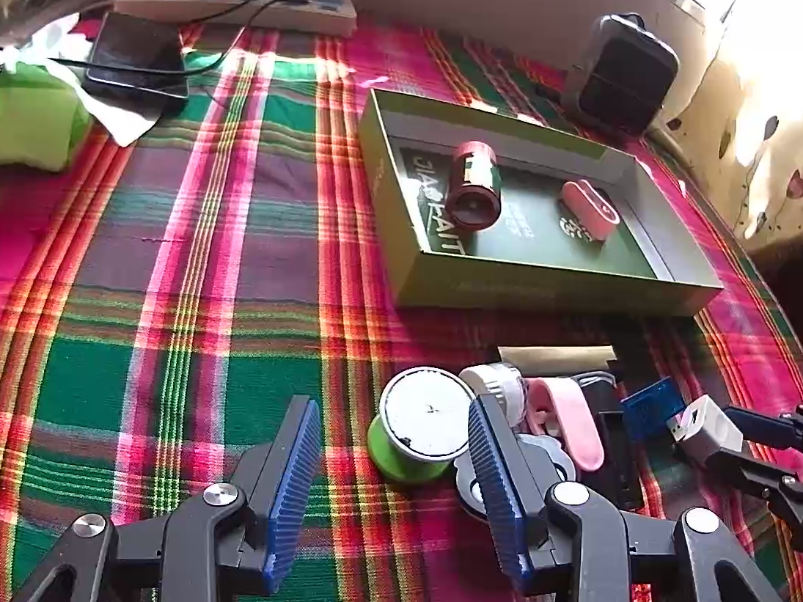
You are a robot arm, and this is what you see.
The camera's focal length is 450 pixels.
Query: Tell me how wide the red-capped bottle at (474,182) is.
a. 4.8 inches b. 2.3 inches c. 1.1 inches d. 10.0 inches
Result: c
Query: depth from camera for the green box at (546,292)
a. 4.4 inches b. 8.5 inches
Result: b
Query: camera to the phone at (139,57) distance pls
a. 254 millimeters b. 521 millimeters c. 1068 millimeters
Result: a
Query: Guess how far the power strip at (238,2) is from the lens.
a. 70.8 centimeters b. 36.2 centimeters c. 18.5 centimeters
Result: b
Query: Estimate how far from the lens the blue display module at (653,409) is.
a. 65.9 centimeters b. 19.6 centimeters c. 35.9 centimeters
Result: b
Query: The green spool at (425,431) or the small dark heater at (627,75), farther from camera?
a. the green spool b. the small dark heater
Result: b
